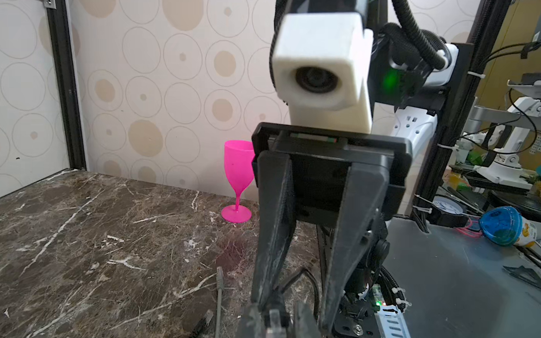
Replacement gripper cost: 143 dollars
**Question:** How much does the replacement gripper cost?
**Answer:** The replacement gripper costs 143 dollars.

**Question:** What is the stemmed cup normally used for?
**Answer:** Drinking beverages

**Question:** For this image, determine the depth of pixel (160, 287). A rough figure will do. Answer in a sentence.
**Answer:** In this image, the depth of pixel (160, 287) is roughly 42 cm.

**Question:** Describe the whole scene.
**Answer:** A black and white robot gripper reaches down in front of a dark brown marbled surface, with a bright pink stemmed cup standing behind it. The wall at the back is pale with a pattern of circles and dots. On the right, beyond a black post, there is a grey surface with cables and assorted equipment.

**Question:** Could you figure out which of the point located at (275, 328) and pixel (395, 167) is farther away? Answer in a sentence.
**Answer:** Of the point located at (275, 328) and pixel (395, 167), the one sitting further away is pixel (395, 167).

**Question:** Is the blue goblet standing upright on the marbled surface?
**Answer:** The goblet is standing upright, but it is bright pink rather than blue.

